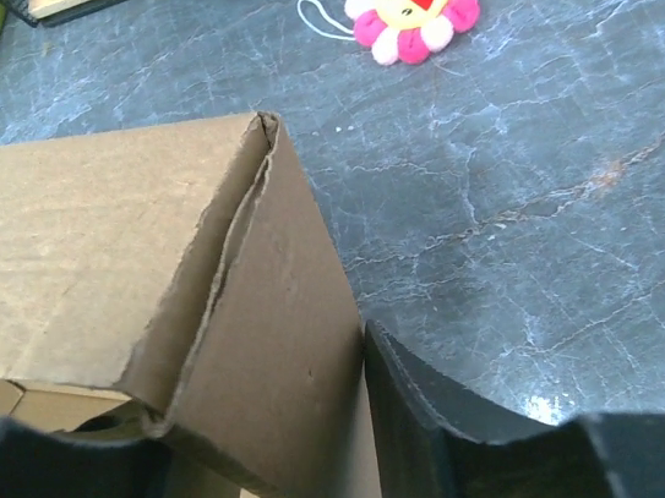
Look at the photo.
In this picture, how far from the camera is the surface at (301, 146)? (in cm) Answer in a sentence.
The surface at (301, 146) appears at a camera distance of 27.4 centimeters.

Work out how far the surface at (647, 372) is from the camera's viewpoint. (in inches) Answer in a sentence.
The camera is separated from the surface at (647, 372) by 8.0 inches.

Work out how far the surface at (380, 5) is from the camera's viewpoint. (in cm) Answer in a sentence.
Seen from the camera, the surface at (380, 5) lies at a depth of 25.9 centimeters.

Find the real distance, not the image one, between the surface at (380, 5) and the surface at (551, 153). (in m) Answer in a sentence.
distance from the surface at (380, 5) to the surface at (551, 153) is roughly 0.119 meters

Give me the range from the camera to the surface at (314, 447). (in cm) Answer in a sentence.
The camera is separated from the surface at (314, 447) by 10.0 centimeters.

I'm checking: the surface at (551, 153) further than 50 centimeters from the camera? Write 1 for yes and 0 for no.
0

